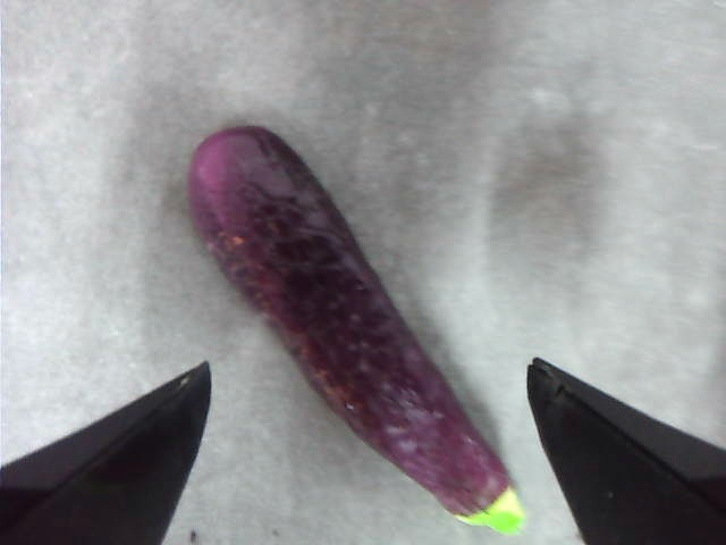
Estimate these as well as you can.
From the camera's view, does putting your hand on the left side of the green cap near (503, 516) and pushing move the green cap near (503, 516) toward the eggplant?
no
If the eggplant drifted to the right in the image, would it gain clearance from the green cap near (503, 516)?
no
